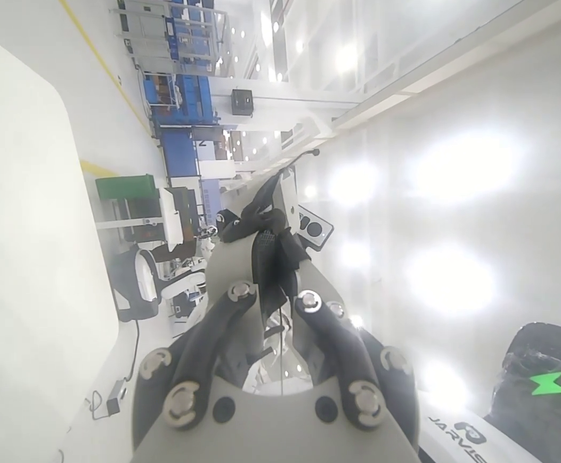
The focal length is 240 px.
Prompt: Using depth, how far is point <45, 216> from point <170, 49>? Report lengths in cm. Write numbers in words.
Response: five hundred sixty-one centimetres

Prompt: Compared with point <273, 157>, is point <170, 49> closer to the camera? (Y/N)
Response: Y

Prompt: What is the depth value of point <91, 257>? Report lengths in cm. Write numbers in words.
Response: fifty-four centimetres

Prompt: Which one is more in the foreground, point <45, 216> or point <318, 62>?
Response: point <45, 216>

